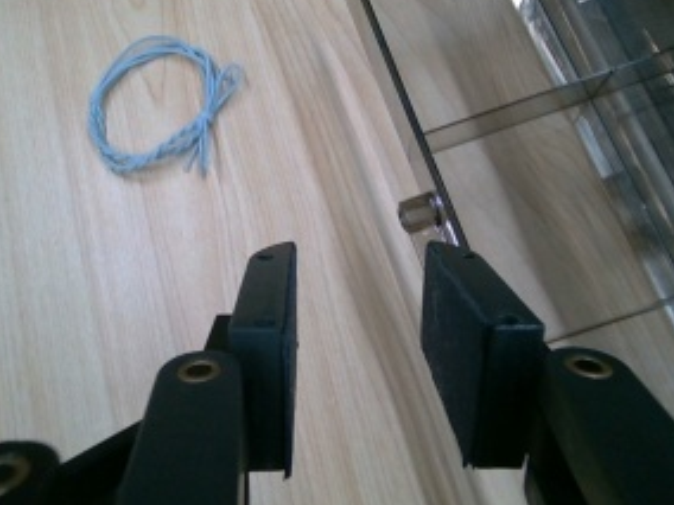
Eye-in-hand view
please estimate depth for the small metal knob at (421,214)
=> Roughly 156 mm from the viewpoint.
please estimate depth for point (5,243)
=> Roughly 193 mm from the viewpoint.
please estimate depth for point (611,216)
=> Roughly 205 mm from the viewpoint.
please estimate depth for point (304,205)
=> Roughly 201 mm from the viewpoint.
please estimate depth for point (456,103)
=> Roughly 215 mm from the viewpoint.
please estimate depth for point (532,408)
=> Roughly 76 mm from the viewpoint.
